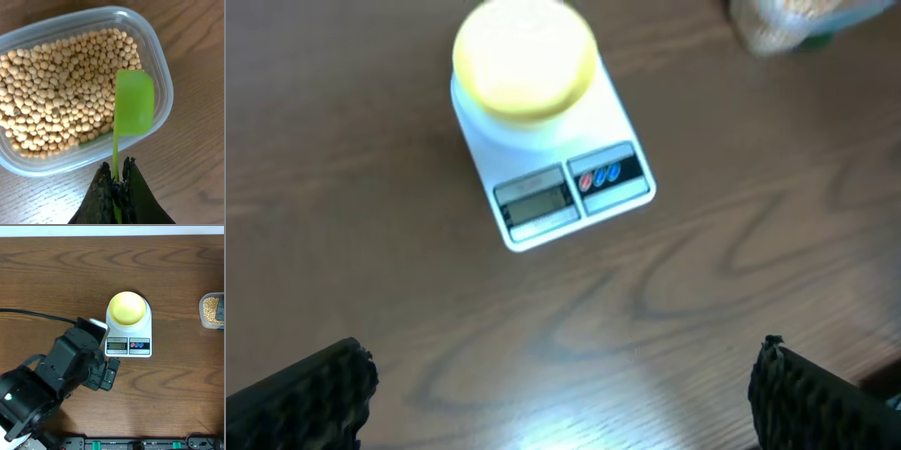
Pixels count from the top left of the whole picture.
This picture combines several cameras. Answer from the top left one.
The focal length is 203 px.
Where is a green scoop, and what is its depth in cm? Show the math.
Location: (133, 102)
Edges: (114, 125), (151, 126)
Span in pixels = sqrt((151 - 114)**2 + (126 - 125)**2) = 37 px
Actual span ~ 2.1 cm
Depth = focal length * actual span / span in pixels = 203 * 2.1 / 37 = 11.5 cm
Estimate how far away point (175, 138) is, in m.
0.262
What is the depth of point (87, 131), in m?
0.189
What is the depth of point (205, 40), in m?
0.268
